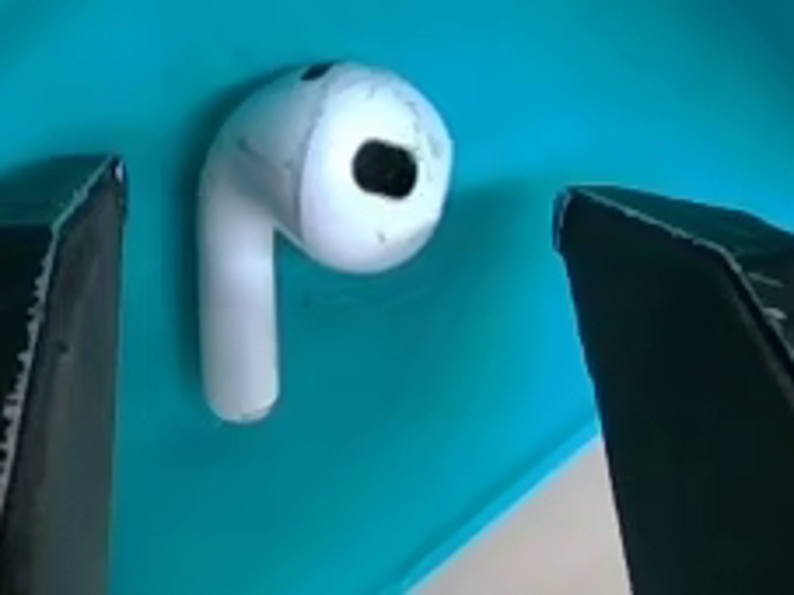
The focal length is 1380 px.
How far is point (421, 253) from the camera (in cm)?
11.0
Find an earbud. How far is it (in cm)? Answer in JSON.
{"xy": [309, 204], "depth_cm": 9.5}
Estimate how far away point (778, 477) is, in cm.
7.2
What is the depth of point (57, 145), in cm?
10.2
